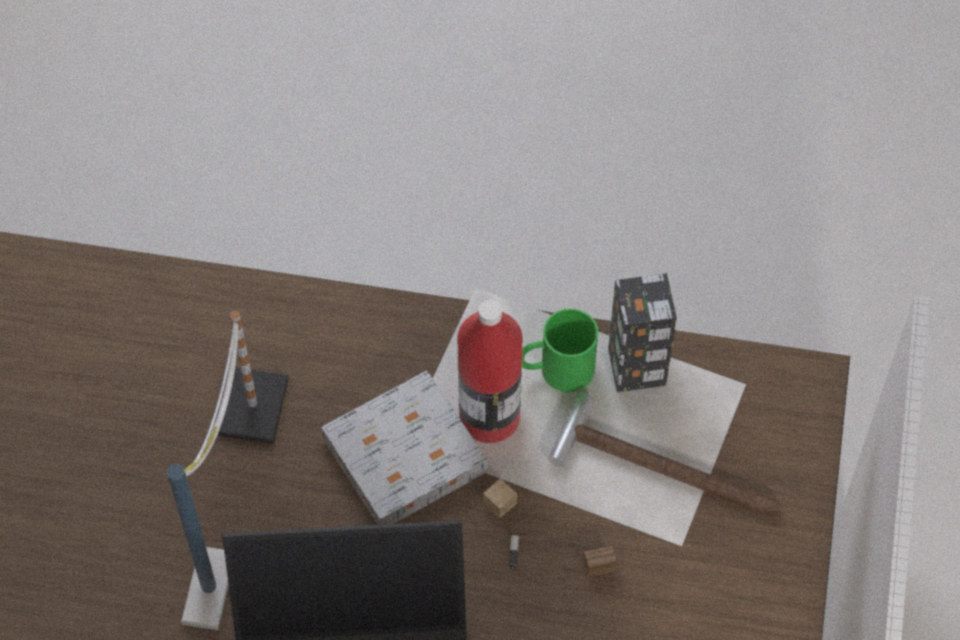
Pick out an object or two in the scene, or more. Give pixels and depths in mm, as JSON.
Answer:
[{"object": "box", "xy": [404, 449], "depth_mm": 3111}, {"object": "mug", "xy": [566, 350], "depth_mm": 3225}]

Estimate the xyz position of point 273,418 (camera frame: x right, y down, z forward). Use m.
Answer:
(-0.293, 0.140, 3.162)

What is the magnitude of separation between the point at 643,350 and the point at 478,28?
133.0 centimetres

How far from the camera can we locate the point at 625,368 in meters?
3.133

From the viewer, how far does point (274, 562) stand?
2.919 meters

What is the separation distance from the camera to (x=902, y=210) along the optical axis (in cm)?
405.9

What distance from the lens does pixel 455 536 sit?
2909 mm

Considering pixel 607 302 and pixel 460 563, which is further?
pixel 607 302

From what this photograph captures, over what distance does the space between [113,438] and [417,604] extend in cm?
52.0

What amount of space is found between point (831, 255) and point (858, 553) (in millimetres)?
837

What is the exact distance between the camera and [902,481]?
115.57 inches

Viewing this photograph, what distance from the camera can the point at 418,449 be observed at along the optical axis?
3.110m

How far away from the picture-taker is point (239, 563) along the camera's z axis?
2.917m

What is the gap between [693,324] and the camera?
3946 millimetres

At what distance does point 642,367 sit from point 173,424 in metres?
0.672

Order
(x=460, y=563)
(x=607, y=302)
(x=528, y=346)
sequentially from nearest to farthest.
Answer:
1. (x=460, y=563)
2. (x=528, y=346)
3. (x=607, y=302)

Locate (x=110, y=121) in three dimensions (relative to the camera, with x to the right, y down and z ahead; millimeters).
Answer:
(-689, -370, 4157)

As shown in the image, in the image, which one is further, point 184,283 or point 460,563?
point 184,283
